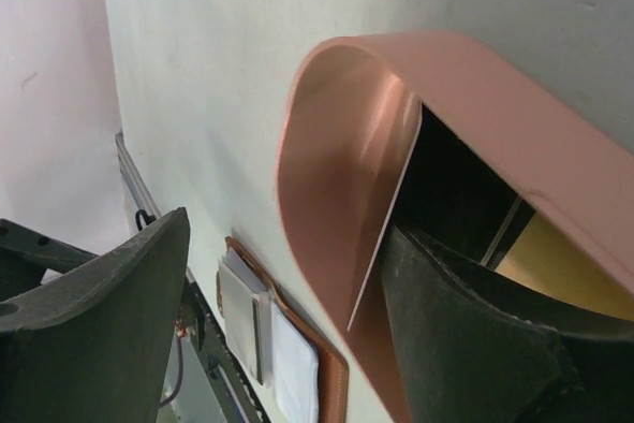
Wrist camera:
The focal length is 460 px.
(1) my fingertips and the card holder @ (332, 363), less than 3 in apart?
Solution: No
